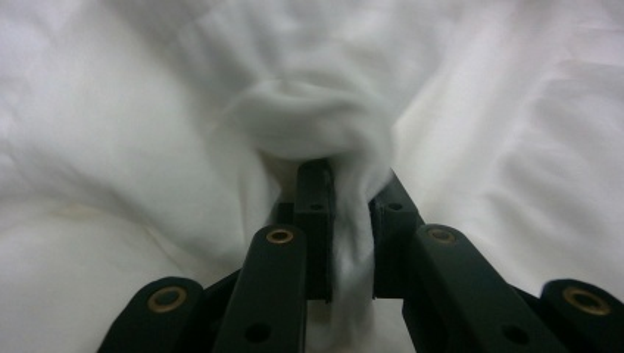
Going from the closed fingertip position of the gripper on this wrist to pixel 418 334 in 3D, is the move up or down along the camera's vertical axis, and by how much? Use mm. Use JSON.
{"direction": "down", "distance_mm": 26}

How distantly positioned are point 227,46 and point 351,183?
0.075 meters

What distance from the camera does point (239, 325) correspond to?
50 mm

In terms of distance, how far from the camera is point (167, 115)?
0.412 ft

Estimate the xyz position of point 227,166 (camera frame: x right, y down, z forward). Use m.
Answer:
(-0.031, -0.004, 0.115)

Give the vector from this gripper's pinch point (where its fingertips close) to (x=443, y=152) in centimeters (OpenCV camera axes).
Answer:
(5.3, -1.9, 3.7)

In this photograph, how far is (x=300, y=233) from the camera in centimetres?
7.4

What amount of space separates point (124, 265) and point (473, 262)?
116 mm

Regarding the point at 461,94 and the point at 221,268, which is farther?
the point at 461,94

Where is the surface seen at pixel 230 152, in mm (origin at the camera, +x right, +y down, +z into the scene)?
(-29, -9, 115)

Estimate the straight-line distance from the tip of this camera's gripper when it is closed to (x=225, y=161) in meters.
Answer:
0.043

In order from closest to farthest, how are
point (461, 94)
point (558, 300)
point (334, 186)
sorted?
point (558, 300) → point (334, 186) → point (461, 94)

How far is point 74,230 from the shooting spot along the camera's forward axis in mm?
119

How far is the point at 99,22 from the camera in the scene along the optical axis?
5.06 inches

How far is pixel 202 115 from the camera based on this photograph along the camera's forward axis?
126mm

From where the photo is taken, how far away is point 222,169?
0.382 feet

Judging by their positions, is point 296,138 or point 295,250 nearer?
point 295,250

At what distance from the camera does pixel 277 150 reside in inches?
4.24

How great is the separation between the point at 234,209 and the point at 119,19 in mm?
92

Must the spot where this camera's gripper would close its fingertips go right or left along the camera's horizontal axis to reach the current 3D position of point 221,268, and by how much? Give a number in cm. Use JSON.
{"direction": "left", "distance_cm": 4.2}

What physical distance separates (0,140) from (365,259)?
0.129m

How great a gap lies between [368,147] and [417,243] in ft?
0.119

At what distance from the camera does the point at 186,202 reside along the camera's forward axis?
0.116 meters

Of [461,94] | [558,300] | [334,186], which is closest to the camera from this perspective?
[558,300]

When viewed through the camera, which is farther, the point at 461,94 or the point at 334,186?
the point at 461,94

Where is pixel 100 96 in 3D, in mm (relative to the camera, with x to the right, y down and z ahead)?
(-82, -31, 122)
